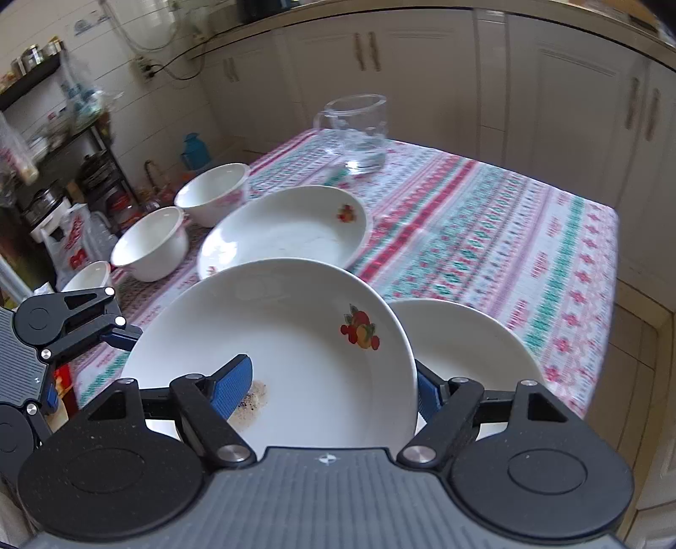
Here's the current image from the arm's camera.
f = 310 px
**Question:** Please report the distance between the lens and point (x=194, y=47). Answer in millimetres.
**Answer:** 1193 millimetres, roughly.

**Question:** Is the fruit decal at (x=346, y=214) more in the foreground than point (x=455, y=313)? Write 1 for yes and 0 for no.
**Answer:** 0

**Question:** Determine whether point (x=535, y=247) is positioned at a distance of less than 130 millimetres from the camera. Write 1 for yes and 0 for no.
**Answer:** 0

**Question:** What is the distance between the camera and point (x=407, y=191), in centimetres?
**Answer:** Roughly 36 centimetres from the viewpoint.

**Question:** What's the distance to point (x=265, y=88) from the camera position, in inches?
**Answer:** That's 47 inches.

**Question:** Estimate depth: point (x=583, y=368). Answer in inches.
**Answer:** 7 inches or so.

